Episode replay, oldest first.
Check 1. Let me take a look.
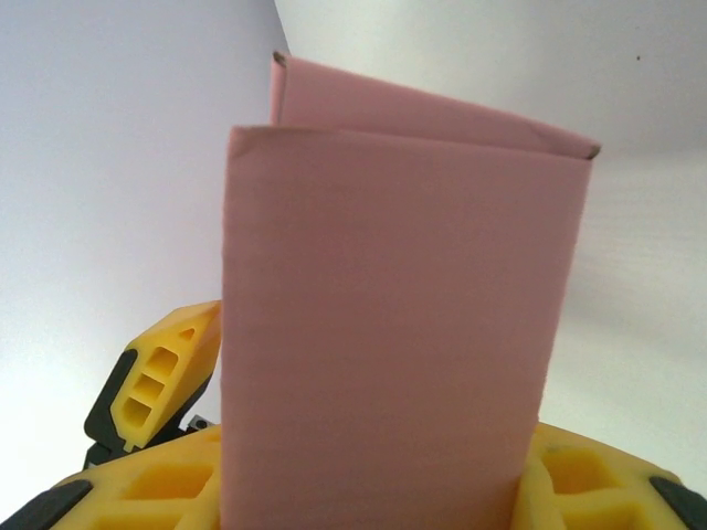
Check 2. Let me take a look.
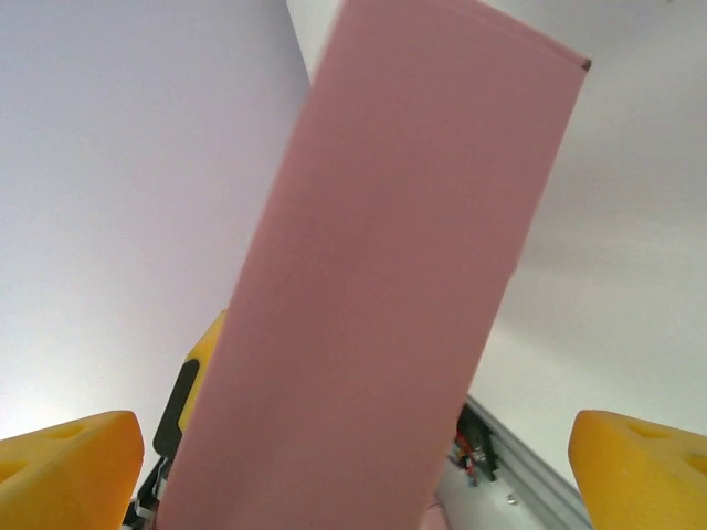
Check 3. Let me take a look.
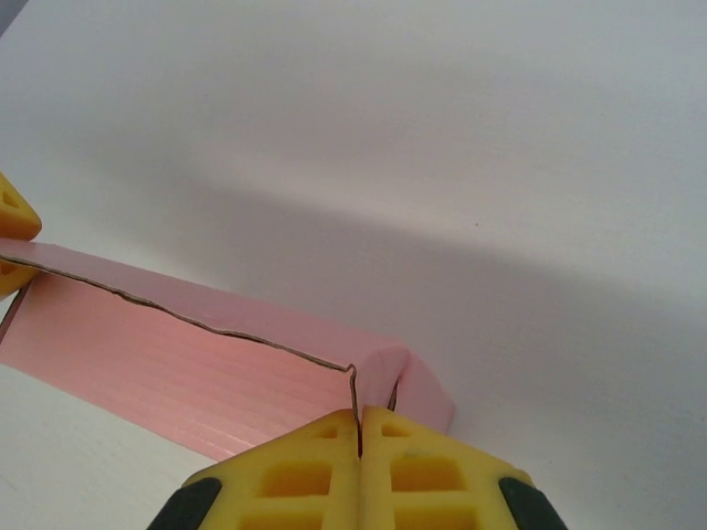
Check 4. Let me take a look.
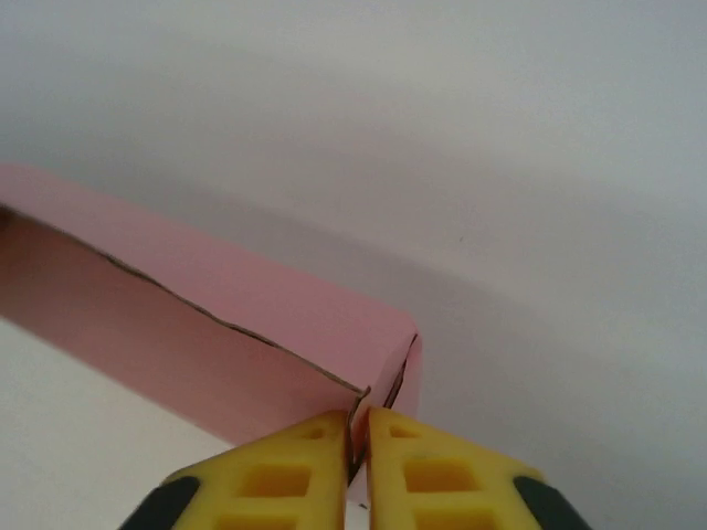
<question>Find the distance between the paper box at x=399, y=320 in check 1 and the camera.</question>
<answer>Roughly 5.6 centimetres.</answer>
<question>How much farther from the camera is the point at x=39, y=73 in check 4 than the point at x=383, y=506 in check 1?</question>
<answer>27.6 centimetres.</answer>
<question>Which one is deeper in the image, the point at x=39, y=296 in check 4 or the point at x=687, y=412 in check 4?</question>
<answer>The point at x=687, y=412 in check 4.</answer>
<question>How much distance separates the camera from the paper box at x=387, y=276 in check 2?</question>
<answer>Roughly 7.7 centimetres.</answer>
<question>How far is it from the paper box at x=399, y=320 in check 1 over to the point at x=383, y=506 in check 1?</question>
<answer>Roughly 2.8 centimetres.</answer>
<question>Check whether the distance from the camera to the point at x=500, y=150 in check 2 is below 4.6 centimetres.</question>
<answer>No.</answer>
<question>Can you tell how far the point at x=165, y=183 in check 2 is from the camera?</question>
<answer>Roughly 69.6 centimetres.</answer>
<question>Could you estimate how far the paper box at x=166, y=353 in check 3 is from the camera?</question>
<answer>Roughly 12.9 centimetres.</answer>
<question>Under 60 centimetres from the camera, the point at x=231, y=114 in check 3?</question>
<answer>Yes.</answer>
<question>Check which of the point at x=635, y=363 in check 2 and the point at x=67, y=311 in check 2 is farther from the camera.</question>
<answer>The point at x=67, y=311 in check 2.</answer>
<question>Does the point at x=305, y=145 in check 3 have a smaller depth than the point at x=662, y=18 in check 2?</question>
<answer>No.</answer>
